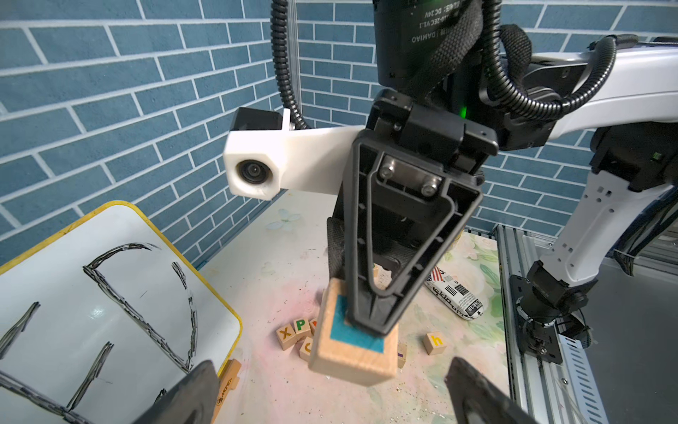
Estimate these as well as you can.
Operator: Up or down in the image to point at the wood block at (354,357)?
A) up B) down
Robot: A)
